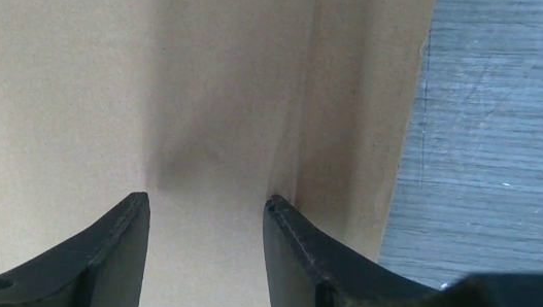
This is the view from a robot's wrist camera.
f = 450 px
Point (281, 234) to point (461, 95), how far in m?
0.056 m

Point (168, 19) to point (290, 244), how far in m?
0.068 m

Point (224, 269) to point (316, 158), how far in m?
0.060 m

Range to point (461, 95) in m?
0.117 m

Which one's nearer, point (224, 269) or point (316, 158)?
point (316, 158)

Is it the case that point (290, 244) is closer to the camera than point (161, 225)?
yes

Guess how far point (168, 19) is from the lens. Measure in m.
0.120 m

